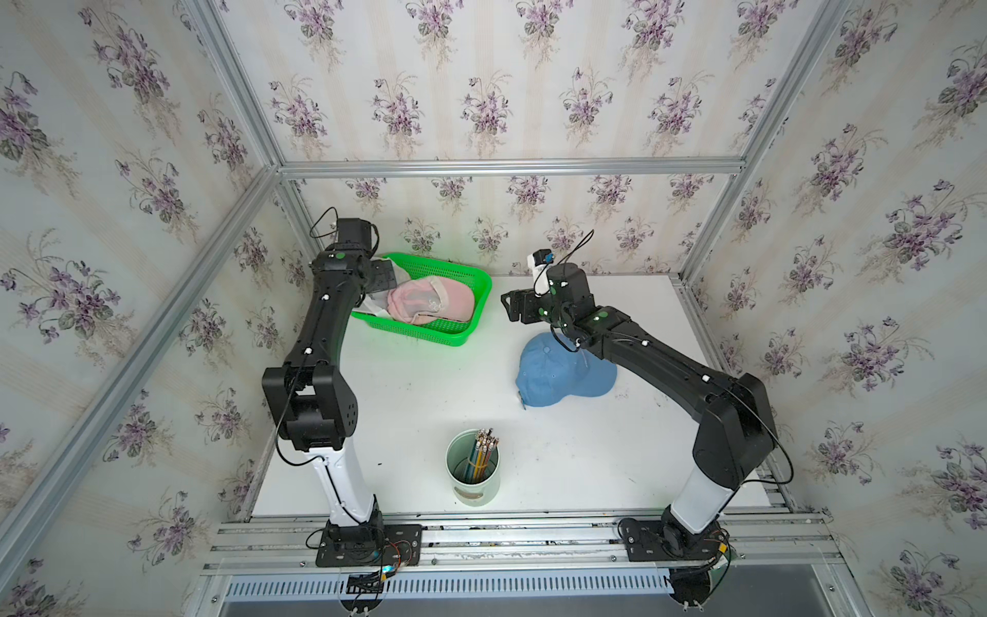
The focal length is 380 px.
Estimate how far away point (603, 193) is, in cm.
106.3
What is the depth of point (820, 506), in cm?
78.6
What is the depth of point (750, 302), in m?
1.008
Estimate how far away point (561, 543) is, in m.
0.757
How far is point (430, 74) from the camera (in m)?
0.831
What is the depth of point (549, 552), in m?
0.737
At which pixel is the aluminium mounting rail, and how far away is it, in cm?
(516, 542), 75.8 cm
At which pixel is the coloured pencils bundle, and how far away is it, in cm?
(486, 441), 69.9 cm
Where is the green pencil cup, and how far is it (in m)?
(483, 493), 0.787 m
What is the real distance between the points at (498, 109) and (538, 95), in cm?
9.6
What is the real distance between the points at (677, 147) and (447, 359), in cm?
81.2
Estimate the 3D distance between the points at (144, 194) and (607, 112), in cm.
93.7
